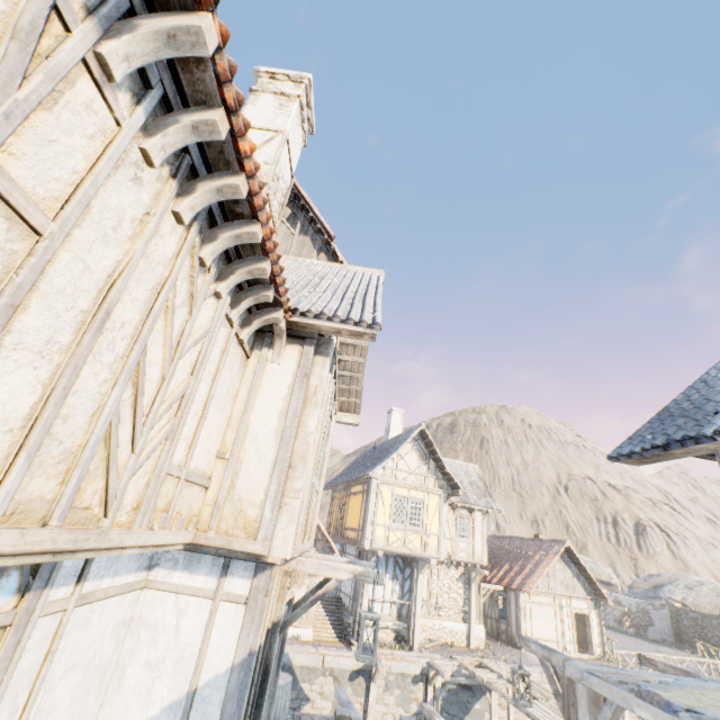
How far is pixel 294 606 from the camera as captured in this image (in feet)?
20.4

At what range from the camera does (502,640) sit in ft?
70.6

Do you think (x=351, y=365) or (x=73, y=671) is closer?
(x=73, y=671)

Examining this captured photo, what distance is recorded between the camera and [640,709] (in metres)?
4.75

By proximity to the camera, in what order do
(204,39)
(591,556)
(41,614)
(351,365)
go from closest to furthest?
(204,39)
(41,614)
(351,365)
(591,556)

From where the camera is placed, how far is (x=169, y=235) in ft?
9.37

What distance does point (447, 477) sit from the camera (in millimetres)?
18422

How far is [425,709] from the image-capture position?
10977 millimetres

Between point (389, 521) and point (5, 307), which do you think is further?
point (389, 521)

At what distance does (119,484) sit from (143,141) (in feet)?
7.97

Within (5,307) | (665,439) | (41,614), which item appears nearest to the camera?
(5,307)

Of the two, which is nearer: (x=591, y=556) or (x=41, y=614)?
(x=41, y=614)

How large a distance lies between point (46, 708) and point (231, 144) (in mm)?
5044

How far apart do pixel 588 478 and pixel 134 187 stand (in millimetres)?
95593

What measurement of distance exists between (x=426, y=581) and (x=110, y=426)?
21930mm

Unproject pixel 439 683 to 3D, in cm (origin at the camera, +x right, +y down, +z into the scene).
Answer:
(332, 1352, 1505)

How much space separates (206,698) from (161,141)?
5.53 m

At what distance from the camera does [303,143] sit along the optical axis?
32.8ft

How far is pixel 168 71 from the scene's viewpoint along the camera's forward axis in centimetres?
246

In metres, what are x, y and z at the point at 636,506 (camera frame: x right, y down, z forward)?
(51.59, 27.43, 67.25)

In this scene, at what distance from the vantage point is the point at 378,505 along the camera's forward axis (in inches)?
677

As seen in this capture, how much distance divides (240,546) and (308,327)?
9.49ft

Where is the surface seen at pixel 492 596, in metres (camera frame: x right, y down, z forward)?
(8.54, 15.29, 23.25)
